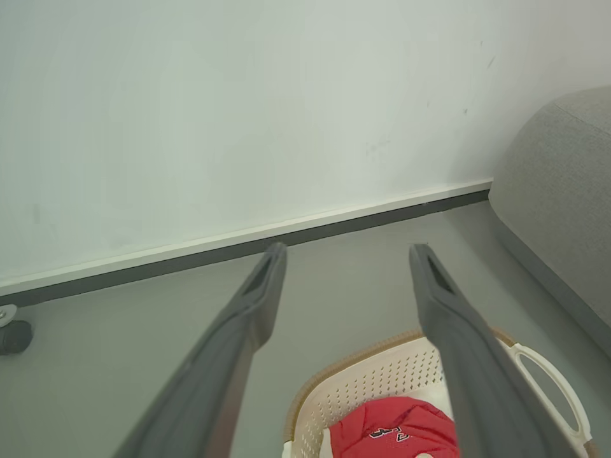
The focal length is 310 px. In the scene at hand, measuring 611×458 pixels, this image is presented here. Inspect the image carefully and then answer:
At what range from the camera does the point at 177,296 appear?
0.597 meters

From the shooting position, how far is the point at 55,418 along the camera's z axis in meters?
0.453

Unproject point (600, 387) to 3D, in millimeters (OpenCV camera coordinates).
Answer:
(453, 245, 387)

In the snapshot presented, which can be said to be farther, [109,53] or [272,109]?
[272,109]

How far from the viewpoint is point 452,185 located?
2.154 feet

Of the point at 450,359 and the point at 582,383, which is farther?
the point at 582,383

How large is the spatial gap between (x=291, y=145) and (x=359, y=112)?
0.127 metres

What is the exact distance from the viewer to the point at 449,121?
0.558m

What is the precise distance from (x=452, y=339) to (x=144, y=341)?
1.882 ft

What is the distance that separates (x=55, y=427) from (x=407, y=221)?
2.321ft

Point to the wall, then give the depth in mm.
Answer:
[193,126], 476 mm

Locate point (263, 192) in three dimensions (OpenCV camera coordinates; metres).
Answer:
(-0.072, -0.065, 0.570)

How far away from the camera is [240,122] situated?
19.14 inches

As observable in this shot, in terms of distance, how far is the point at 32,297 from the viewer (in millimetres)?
588

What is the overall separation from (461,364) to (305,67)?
47.0 centimetres

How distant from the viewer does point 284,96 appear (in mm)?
474

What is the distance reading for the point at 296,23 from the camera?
41.8cm
